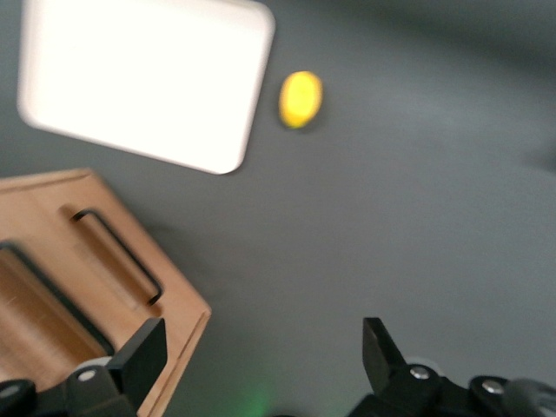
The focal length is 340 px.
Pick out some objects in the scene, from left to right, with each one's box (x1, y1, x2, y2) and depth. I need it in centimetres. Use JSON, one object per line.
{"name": "wooden drawer box", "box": [0, 169, 210, 417], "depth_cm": 41.4}
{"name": "white rectangular tray", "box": [18, 0, 275, 174], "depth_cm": 54.4}
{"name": "yellow oval object", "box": [279, 71, 322, 129], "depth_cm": 50.7}

